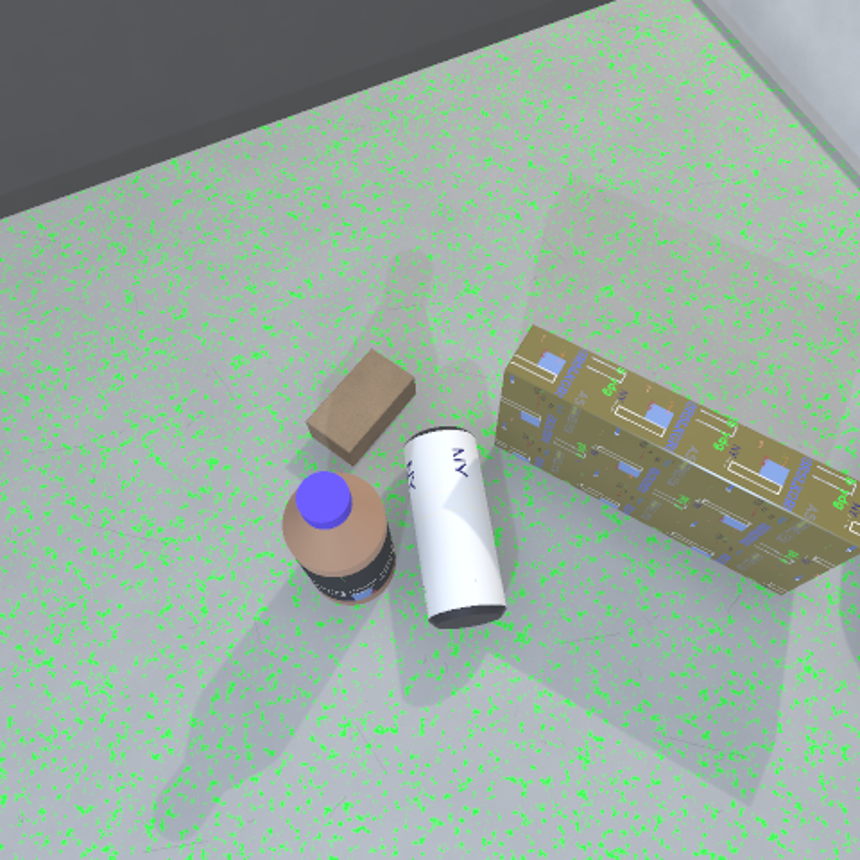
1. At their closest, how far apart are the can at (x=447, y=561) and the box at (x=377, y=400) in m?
0.03
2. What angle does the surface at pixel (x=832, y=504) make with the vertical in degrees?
90
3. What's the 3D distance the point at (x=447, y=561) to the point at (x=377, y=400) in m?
0.14
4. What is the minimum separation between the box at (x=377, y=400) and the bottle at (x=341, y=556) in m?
0.04
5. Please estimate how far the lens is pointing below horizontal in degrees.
66
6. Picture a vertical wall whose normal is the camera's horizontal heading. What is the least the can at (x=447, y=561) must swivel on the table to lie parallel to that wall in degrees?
82
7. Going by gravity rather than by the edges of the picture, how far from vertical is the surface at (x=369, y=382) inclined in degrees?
90
